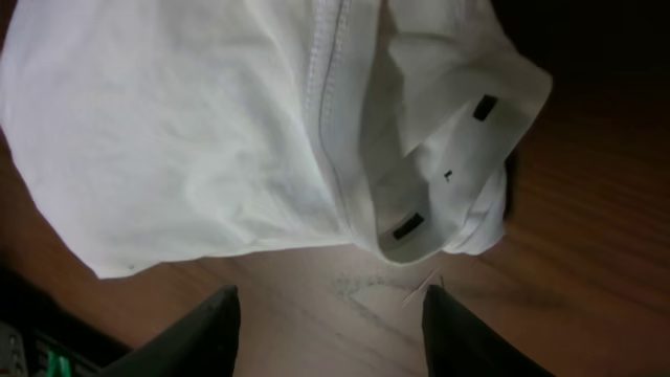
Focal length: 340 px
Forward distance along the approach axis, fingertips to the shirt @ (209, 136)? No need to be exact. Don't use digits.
Six centimetres
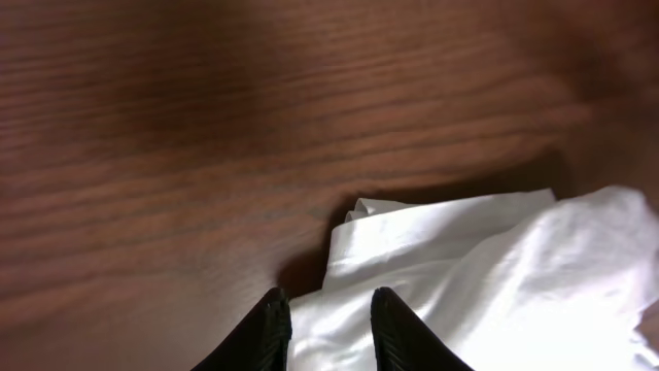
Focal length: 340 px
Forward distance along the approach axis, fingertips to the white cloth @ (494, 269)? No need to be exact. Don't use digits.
Seven centimetres
